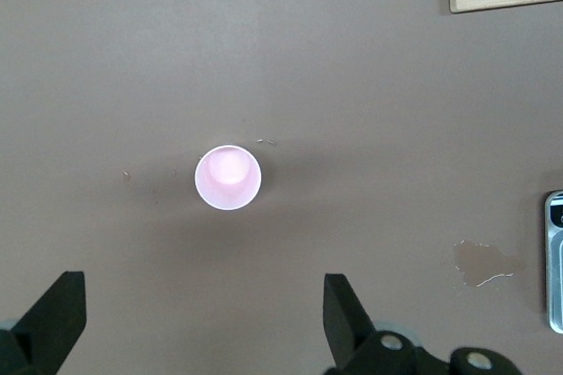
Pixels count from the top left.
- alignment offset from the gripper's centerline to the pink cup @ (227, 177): Right by 0.3 cm, then down by 3.5 cm.
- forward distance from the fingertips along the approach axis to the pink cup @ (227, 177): 38.1 cm.
